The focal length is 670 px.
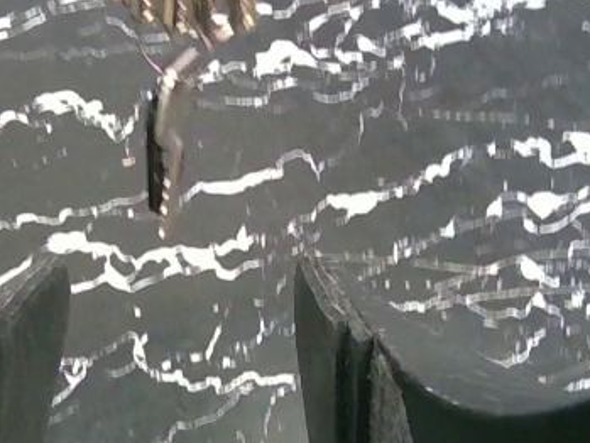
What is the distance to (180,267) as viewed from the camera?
34.6 cm

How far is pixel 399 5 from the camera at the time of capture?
0.491 meters

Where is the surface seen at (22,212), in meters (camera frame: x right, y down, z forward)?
(-0.150, -0.005, 0.353)

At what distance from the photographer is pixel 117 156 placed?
0.383m

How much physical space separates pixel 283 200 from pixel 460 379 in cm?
30.5

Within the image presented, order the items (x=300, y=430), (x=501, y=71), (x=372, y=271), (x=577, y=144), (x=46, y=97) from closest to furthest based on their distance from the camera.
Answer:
(x=300, y=430)
(x=372, y=271)
(x=46, y=97)
(x=577, y=144)
(x=501, y=71)

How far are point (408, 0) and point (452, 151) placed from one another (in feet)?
0.478

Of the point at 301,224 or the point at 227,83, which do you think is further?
the point at 227,83

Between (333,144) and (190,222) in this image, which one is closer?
(190,222)

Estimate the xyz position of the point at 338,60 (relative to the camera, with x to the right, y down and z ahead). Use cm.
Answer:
(2.9, -10.9, 45.1)

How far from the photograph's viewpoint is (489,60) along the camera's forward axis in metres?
0.467

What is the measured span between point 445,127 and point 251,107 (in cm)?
12.2

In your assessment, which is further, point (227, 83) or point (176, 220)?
point (227, 83)

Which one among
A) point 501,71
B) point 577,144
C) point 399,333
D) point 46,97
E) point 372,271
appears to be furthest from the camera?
point 501,71

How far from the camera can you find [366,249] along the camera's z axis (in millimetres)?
367

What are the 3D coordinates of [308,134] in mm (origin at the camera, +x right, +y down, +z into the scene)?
(8, -53, 410)

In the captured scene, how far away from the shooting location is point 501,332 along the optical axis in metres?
0.349

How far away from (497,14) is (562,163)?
14.0 centimetres

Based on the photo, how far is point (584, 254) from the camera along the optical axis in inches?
15.07

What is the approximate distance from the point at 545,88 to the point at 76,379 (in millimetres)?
347

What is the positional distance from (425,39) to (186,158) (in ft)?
0.648

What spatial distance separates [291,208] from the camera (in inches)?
14.81

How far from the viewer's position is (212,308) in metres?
0.335
